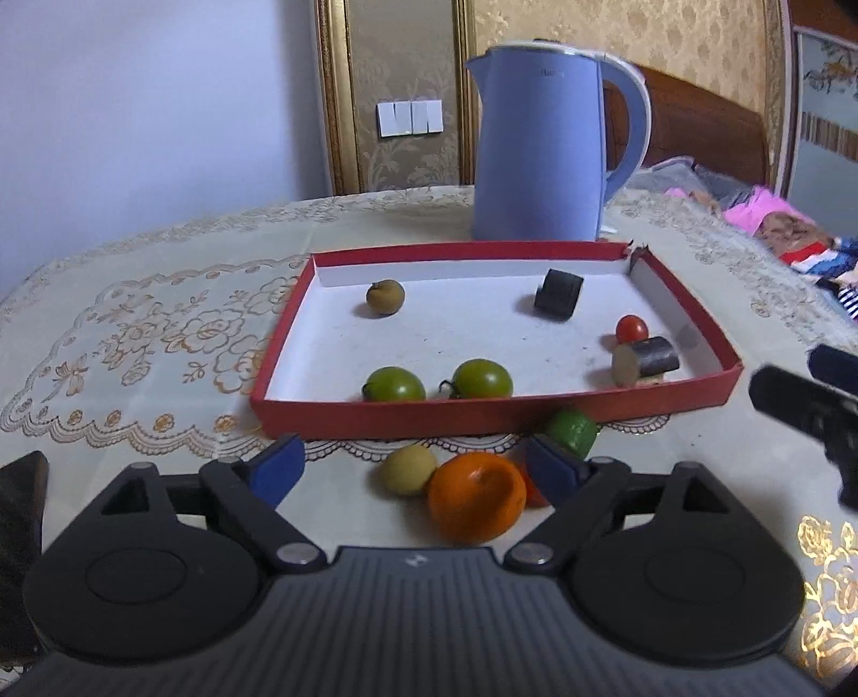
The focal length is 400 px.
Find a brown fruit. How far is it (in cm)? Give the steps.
Pixel: (385, 298)
Edge pixels: (373, 310), (399, 283)
Size in the image = √((399 - 373)² + (310 - 283)²) = 37 px
True size ≈ 3.0 cm
Distance = focal length × true size / size in the image = 400 × 3.0 / 37 = 32.4 cm
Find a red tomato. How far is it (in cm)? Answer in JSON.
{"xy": [631, 328], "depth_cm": 26.1}
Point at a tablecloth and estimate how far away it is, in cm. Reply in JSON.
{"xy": [161, 301], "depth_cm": 37.8}
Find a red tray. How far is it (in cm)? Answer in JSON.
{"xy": [499, 421], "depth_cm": 20.8}
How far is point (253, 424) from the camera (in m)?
0.233
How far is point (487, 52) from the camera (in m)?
0.328
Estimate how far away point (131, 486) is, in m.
0.075
